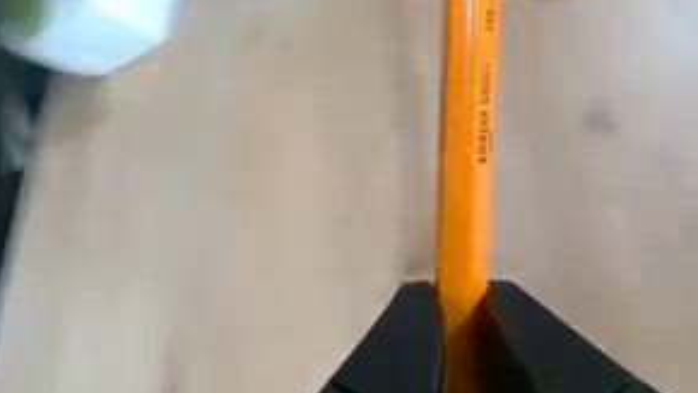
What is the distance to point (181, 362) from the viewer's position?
0.261 meters

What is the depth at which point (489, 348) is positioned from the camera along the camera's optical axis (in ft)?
0.292

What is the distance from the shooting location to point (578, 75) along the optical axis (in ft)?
0.700

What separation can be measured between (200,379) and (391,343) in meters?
0.180

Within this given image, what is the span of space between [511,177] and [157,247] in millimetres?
148

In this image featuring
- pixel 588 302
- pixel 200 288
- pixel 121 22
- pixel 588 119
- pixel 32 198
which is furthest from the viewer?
pixel 32 198

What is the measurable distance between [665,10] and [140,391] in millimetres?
202

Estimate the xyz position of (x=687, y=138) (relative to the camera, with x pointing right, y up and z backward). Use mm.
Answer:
(82, 14, -185)

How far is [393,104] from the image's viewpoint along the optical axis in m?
0.255

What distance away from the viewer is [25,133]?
0.412 meters

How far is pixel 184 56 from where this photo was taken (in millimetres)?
354

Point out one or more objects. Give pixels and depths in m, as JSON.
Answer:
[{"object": "shaft", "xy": [468, 264], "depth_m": 0.098}]

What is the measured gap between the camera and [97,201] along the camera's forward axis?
1.126ft

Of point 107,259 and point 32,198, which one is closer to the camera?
point 107,259

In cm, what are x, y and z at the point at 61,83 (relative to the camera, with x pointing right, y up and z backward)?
(-15.2, 6.0, -42.3)

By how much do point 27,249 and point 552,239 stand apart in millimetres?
258

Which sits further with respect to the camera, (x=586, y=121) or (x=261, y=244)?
(x=261, y=244)

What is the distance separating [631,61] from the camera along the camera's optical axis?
205 millimetres
